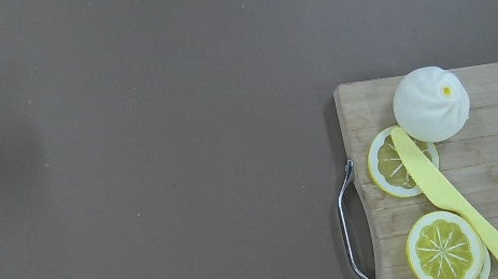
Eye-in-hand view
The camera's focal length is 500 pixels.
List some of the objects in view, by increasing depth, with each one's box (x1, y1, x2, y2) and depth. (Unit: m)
- white bun: [394, 67, 470, 143], 0.372 m
- lemon slice: [368, 126, 439, 197], 0.392 m

